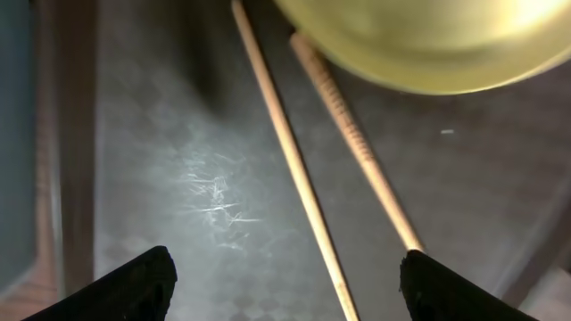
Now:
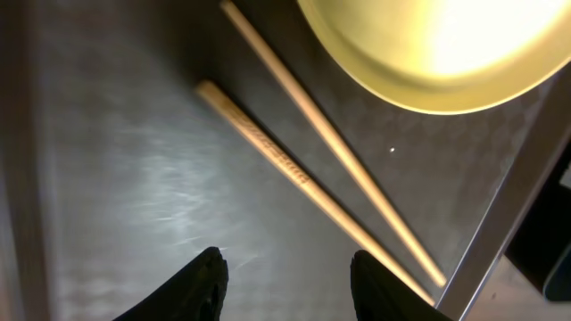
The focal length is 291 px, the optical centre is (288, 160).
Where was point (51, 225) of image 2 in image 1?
[96, 175]
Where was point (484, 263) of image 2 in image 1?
[537, 274]
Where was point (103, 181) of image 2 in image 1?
[148, 135]
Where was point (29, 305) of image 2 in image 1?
[70, 253]
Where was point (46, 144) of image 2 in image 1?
[100, 92]
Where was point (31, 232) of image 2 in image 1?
[78, 180]
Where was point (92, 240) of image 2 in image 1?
[132, 195]
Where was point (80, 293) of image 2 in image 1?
[116, 248]
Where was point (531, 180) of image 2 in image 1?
out of view
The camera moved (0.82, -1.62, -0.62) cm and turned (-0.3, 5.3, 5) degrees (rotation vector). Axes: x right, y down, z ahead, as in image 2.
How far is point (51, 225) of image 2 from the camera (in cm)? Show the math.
Match in image 1: (96, 175)
Lens distortion: small
With the camera's turn undone = (96, 175) rotated by (0.3, -5.3, -5) degrees = (57, 194)
Parallax in y = 194 - 225 = -31 px
Pixels from centre = 194 - 160 = 34 px
Depth = (focal length * move down - pixels from centre * move ahead) / parallax = (291 * (-1.62) - 34 * (-0.62)) / (-31) = (-471.42 - (-21.08)) / (-31) = -450.34 / (-31) = 14.5 cm
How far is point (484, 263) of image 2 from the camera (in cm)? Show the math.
Match in image 1: (537, 274)
Lens distortion: small
With the camera's turn undone = (537, 274) rotated by (0.3, -5.3, -5) degrees = (501, 245)
Parallax in y = 245 - 263 = -18 px
Pixels from centre = 245 - 160 = 85 px
Depth = (focal length * move down - pixels from centre * move ahead) / parallax = (291 * (-1.62) - 85 * (-0.62)) / (-18) = (-471.42 - (-52.7)) / (-18) = -418.72 / (-18) = 23.3 cm
